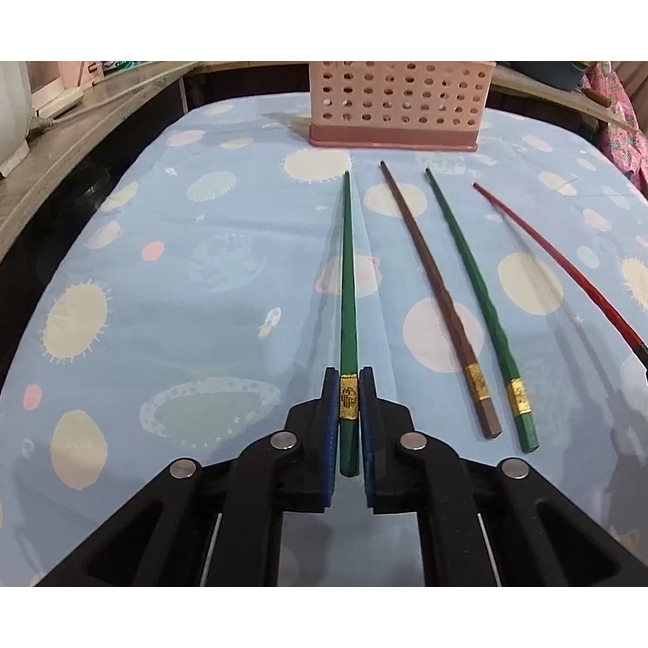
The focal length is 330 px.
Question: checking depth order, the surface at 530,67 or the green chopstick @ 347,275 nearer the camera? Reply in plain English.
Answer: The green chopstick @ 347,275 sits closer.

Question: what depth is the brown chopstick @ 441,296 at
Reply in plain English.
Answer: The camera is 18.5 cm from the brown chopstick @ 441,296.

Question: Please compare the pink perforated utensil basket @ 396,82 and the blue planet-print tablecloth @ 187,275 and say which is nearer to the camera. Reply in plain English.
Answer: The blue planet-print tablecloth sits closer.

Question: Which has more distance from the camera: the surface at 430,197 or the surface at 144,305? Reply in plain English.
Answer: The surface at 430,197 sits farther back.

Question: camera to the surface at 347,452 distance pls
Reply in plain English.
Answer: Somewhere near 11.2 cm.

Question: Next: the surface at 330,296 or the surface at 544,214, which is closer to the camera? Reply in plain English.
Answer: The surface at 330,296 is closer.

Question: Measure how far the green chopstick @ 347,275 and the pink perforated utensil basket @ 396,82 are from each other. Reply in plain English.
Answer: It comes to 20.4 cm.

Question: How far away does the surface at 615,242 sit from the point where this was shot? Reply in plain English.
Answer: I'd estimate 21.4 cm.

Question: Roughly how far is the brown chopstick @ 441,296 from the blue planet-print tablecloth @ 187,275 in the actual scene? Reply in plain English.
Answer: Close to 16.1 cm.

